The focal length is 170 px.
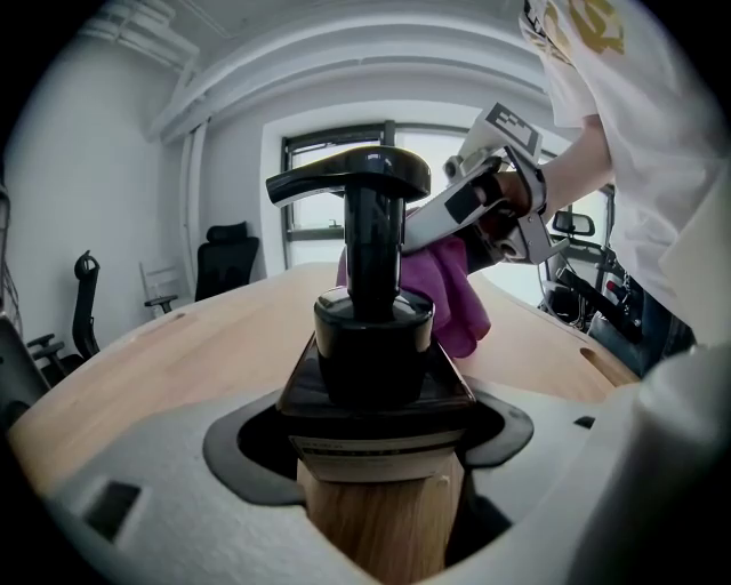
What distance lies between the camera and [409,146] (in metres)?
1.112

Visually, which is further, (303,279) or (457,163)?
(303,279)

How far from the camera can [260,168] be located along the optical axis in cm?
98.6

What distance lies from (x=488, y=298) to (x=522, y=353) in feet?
0.672

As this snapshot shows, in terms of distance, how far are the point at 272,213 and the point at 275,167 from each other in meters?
0.397

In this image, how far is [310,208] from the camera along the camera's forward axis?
1.372m

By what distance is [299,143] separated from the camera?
3.730 ft

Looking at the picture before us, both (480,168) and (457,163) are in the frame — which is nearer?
(480,168)

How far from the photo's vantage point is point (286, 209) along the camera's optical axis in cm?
131.6

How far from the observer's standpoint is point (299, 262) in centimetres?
151.3

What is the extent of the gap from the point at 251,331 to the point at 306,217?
4.747ft

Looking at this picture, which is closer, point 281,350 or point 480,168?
point 480,168

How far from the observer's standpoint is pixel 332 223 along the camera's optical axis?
1397 millimetres

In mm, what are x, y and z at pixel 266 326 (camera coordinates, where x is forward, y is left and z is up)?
(232, 157, -49)

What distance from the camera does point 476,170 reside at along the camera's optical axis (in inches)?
4.43

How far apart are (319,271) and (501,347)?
58.2cm

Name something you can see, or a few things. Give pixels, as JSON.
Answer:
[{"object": "soap dispenser", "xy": [372, 354]}]

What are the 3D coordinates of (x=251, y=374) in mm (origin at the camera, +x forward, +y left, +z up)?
(141, 119, -80)
